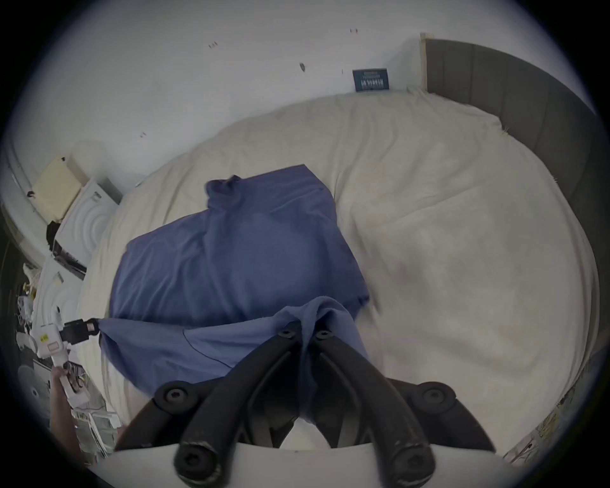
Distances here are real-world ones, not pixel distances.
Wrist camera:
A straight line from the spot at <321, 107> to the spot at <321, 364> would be 72.6cm long.
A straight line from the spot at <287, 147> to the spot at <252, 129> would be 29.9cm long.
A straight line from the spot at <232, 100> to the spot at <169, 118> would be 38.7cm long.
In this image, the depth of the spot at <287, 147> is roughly 39.6cm.
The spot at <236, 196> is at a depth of 28.7cm.
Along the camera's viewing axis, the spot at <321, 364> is 7.3cm out.
